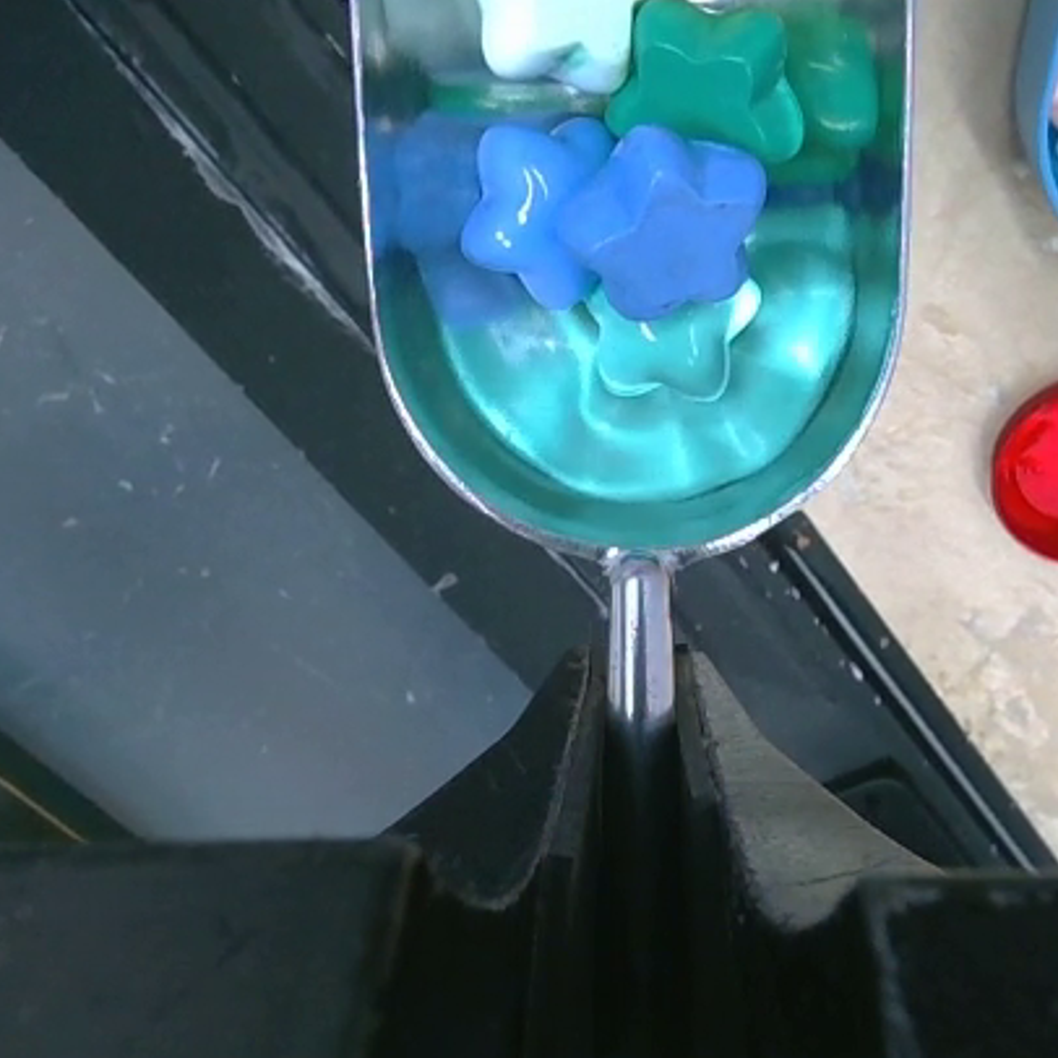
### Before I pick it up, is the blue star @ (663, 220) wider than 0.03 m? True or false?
false

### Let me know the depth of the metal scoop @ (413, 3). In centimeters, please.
11.0 cm

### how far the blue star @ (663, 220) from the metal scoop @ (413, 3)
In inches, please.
1.4 in

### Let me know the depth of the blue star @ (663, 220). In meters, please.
0.109 m

